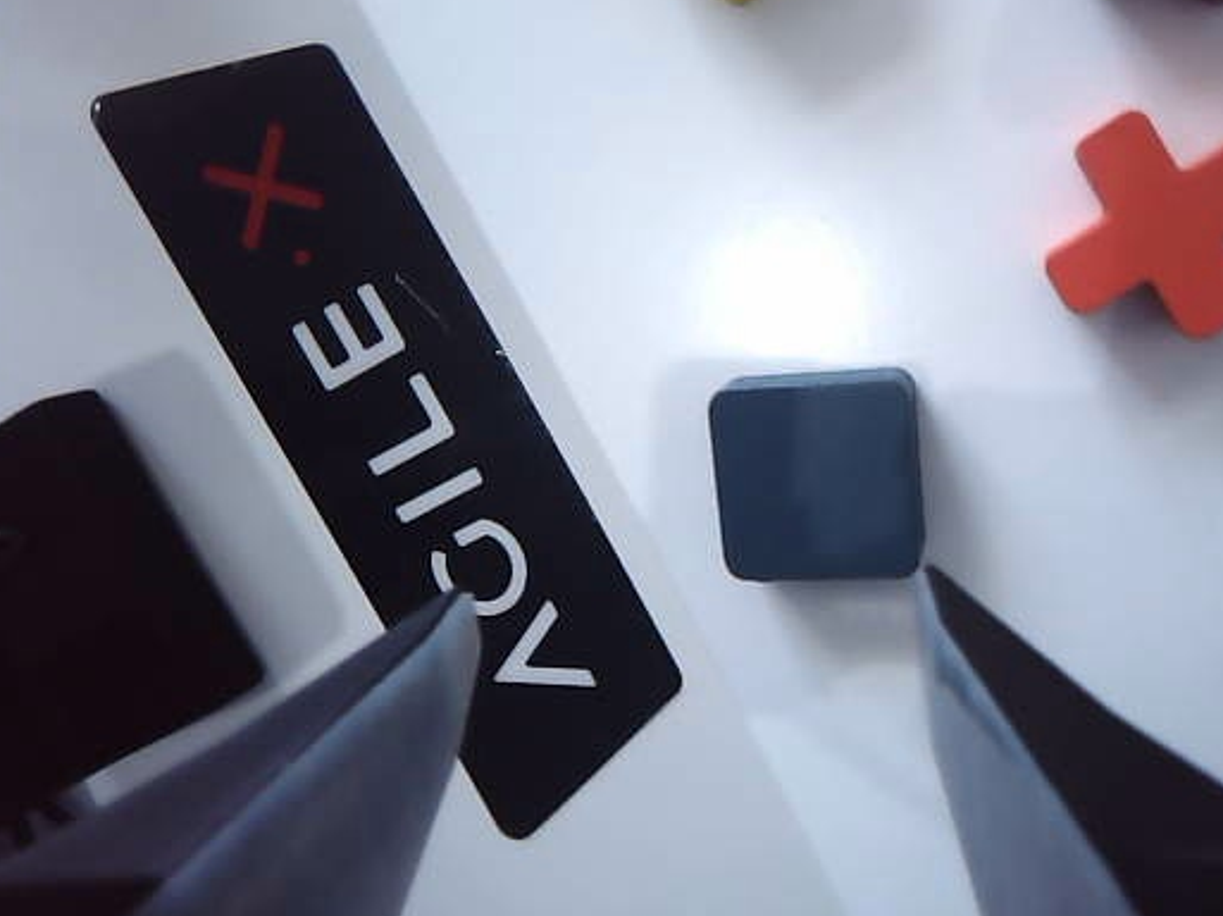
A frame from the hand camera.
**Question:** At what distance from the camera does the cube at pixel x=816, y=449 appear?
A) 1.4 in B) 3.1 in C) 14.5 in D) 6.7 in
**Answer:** D

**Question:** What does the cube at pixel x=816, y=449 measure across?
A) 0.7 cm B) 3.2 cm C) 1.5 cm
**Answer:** B

